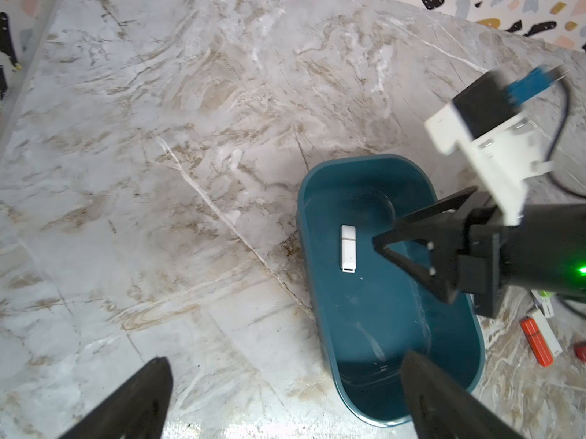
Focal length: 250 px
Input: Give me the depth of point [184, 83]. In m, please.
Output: 0.330 m
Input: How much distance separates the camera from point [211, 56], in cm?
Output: 35.0 cm
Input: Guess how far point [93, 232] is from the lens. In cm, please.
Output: 26.0 cm
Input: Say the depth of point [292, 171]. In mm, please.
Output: 328 mm
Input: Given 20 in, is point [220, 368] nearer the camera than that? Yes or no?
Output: yes
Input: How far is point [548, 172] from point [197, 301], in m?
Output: 0.580 m
